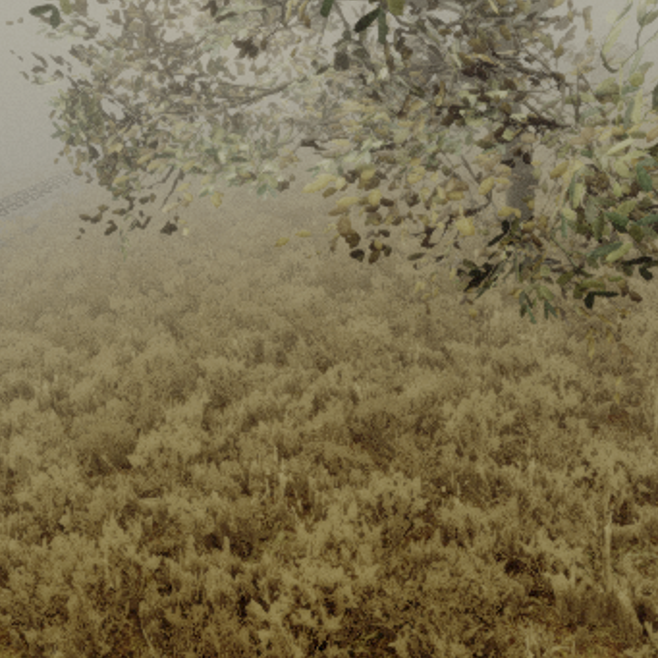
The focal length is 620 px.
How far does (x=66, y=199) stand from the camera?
2463 centimetres

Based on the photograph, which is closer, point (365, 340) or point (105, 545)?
point (105, 545)

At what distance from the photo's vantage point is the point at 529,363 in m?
7.05

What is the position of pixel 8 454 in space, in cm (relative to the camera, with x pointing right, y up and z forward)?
(-340, -133, 621)

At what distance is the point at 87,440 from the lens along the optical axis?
642cm

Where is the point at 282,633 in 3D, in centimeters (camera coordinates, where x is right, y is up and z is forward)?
(-32, -183, 394)

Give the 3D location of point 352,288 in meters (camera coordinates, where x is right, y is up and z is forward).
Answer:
(0.30, 0.68, 10.10)

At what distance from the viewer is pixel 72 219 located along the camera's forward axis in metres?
19.7

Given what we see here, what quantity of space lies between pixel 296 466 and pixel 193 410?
1.42m

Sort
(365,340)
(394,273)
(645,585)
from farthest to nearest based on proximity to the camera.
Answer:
(394,273) > (365,340) > (645,585)

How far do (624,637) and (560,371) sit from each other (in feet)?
9.24

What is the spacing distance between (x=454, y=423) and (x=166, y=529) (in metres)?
2.65

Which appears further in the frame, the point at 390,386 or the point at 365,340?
the point at 365,340

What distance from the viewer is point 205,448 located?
6.20m

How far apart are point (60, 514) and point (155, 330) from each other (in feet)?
13.4

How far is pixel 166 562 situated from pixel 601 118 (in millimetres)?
4765

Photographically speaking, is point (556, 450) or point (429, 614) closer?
point (429, 614)

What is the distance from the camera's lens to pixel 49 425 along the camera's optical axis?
6.82 meters

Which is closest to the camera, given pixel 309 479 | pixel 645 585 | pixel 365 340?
pixel 645 585

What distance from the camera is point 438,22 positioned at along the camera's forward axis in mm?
5976

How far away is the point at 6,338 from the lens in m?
9.48

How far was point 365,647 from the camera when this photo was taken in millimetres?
4455

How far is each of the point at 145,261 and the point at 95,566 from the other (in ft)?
34.0
